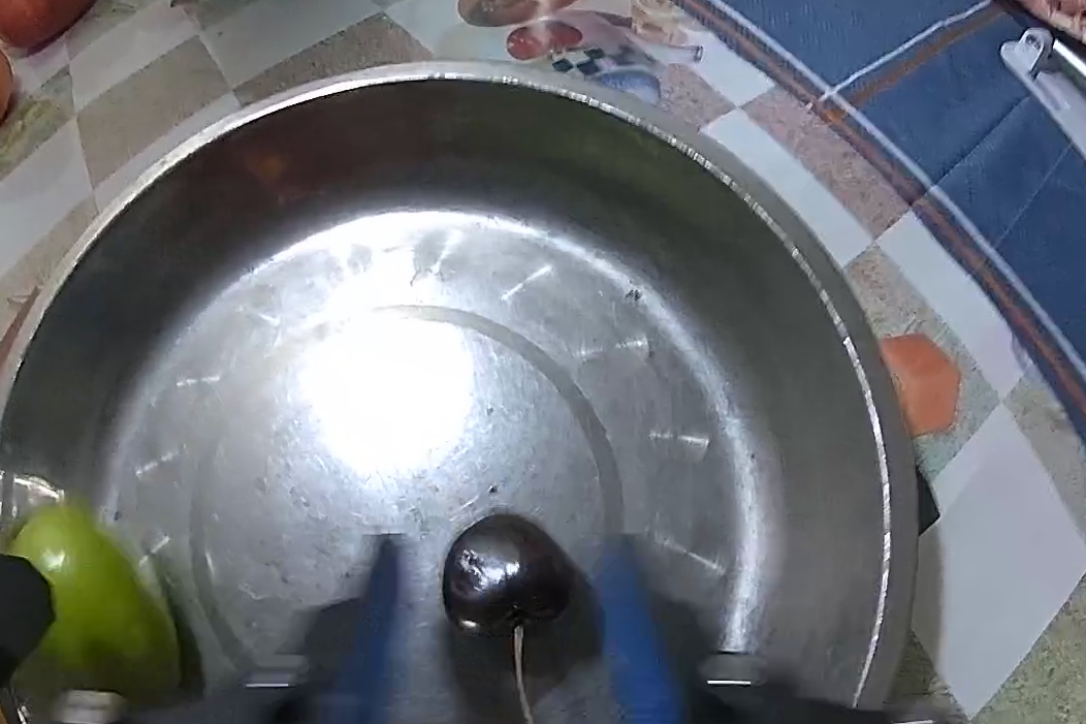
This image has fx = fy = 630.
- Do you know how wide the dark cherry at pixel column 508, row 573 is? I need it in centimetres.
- 3 centimetres
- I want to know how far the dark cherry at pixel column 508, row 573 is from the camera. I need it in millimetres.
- The depth is 122 millimetres.
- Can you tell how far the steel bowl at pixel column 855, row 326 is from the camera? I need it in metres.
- About 0.12 metres.
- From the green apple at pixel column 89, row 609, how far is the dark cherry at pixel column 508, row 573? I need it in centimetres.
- About 9 centimetres apart.
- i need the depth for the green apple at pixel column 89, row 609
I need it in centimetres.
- It's 11 centimetres away.
